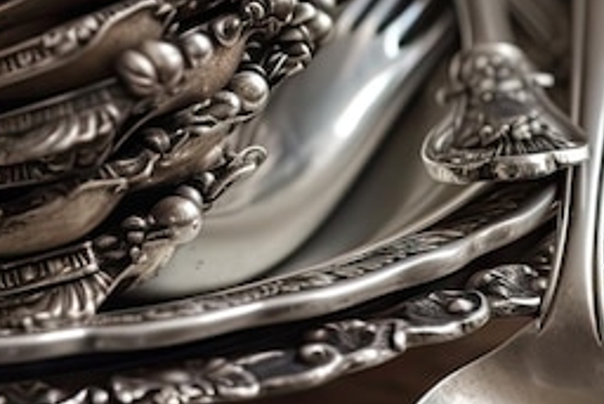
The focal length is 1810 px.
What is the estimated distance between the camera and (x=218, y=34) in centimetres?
33

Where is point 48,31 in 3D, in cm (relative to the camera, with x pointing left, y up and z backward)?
(5, 3, -33)

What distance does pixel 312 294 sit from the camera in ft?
1.04

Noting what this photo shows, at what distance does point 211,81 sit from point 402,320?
0.06 m

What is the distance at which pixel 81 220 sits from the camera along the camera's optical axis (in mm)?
328

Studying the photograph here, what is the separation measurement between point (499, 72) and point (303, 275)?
4.4 inches

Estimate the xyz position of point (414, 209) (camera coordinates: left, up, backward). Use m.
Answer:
(-0.02, 0.00, -0.38)

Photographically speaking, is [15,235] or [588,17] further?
[588,17]

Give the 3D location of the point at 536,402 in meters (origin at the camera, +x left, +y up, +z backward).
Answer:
(-0.04, -0.04, -0.35)

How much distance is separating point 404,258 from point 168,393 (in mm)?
55

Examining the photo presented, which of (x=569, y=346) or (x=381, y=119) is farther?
(x=381, y=119)

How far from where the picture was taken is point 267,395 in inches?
12.1

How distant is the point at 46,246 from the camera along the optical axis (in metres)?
0.33

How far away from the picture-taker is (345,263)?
0.34 m

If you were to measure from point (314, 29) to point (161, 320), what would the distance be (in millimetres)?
80

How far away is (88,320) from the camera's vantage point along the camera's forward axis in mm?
311

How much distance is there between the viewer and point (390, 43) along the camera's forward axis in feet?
1.50

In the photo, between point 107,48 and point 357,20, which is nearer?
point 107,48

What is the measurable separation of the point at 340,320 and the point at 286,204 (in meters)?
0.07

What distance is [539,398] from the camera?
0.35 meters
